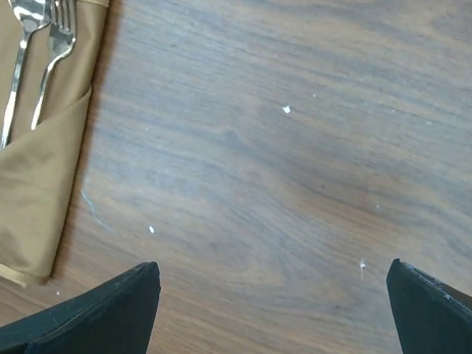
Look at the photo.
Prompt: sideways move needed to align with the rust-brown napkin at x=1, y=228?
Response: Looks like 23.5 cm left.

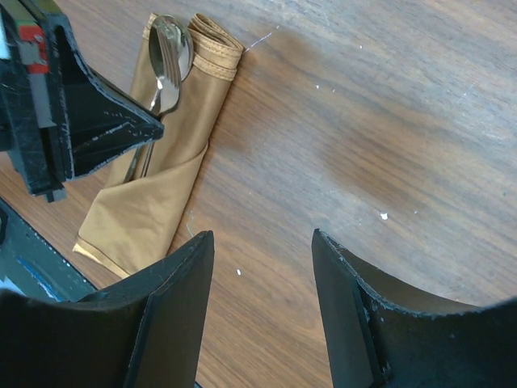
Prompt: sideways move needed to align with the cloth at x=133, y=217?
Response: Looks like 12.8 cm left.

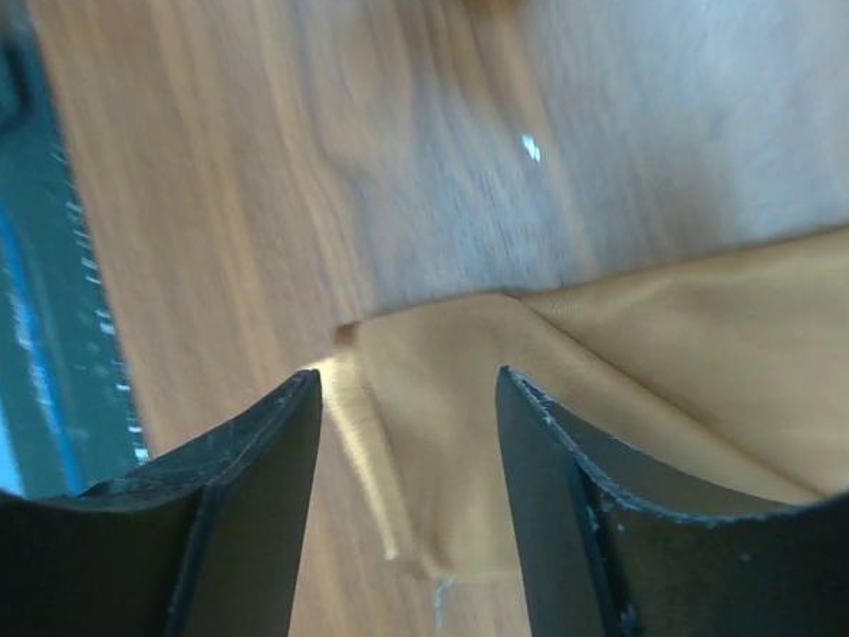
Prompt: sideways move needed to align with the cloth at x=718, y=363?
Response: Looks like 9.4 cm right.

